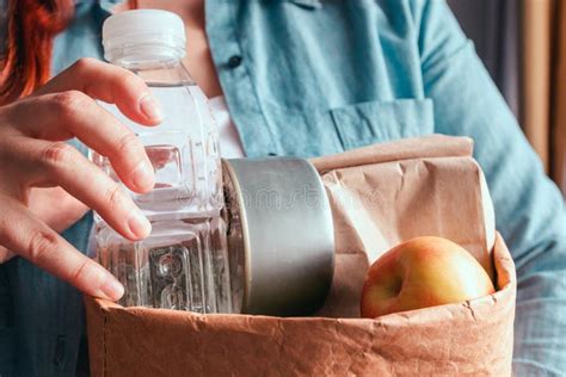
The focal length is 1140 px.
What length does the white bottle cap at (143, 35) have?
about 3.9 centimeters
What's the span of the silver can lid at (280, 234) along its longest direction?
about 7.8 centimeters
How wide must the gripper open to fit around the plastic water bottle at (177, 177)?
about 6.3 centimeters
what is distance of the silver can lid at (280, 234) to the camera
about 55.0 centimeters
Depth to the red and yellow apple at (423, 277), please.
about 52.7 centimeters
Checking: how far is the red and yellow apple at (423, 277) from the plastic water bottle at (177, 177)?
about 16.0 centimeters
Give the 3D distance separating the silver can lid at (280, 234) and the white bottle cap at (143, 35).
about 11.6 centimeters
